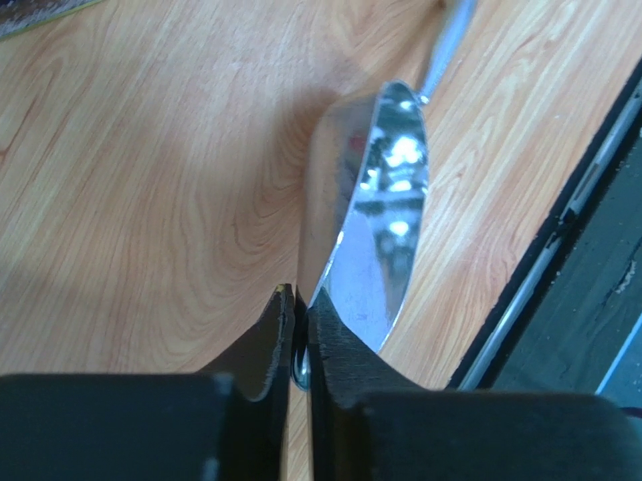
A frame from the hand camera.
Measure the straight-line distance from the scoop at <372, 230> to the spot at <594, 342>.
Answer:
Approx. 0.278 metres
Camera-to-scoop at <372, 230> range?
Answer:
Approx. 0.147 metres
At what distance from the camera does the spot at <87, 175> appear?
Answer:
Approx. 0.148 metres
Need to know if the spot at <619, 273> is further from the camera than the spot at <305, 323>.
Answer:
Yep
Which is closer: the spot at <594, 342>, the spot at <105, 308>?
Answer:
The spot at <105, 308>
